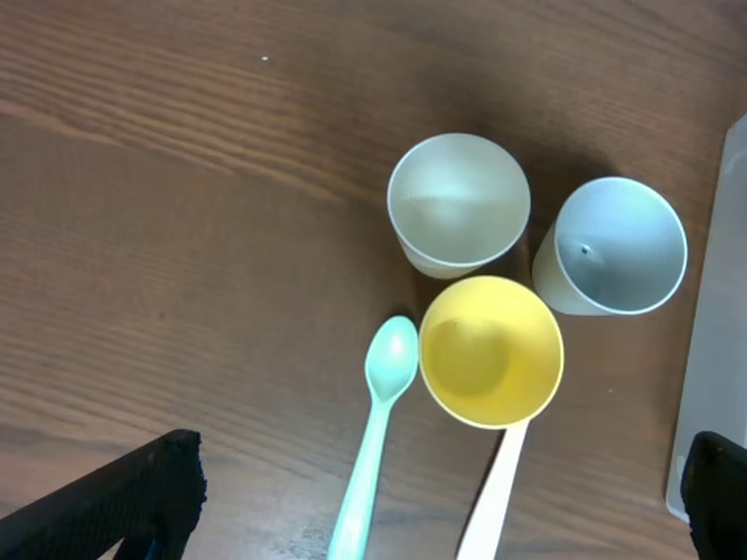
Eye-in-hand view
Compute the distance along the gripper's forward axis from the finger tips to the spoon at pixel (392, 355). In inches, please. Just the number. 7.9
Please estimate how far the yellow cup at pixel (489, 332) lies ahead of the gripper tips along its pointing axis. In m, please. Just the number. 0.215
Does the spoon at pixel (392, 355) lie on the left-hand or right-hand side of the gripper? left
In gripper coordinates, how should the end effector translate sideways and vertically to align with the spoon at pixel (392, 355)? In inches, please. 1.1 left, 4.5 down
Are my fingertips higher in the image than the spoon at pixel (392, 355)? no
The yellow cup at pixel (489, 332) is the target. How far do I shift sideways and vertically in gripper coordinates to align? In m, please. 0.036 right, 0.106 down
